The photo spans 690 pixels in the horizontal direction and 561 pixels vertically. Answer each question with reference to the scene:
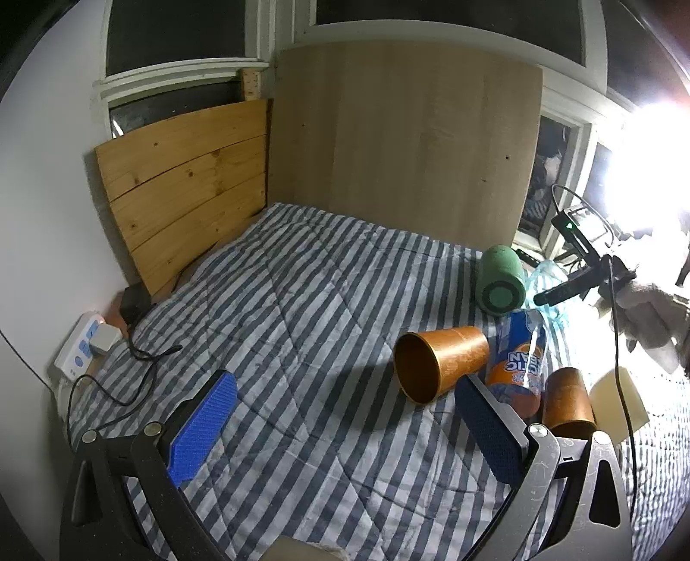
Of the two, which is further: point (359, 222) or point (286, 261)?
point (359, 222)

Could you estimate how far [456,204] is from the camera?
442 millimetres

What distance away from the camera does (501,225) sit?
16.55 inches

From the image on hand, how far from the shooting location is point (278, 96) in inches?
18.76

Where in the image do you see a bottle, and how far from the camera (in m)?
[520, 358], 0.221 m

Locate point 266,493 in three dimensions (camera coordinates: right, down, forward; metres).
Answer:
(-0.070, 0.176, 0.179)

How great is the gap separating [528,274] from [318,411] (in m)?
0.432

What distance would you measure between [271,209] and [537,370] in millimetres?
572

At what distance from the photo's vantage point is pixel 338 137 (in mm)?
475

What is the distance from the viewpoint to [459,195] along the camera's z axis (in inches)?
17.04

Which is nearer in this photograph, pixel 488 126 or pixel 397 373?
pixel 397 373

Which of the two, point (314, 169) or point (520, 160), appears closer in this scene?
point (520, 160)

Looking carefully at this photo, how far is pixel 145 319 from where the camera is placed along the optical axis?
31.8 cm

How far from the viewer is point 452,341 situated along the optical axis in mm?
236

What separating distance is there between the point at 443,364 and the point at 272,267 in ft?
0.993

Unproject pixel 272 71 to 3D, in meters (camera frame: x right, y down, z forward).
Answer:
(-0.175, -0.530, 0.450)

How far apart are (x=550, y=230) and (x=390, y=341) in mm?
487

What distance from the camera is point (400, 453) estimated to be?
21.2cm

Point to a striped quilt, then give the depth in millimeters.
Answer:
(302,311), 343 millimeters
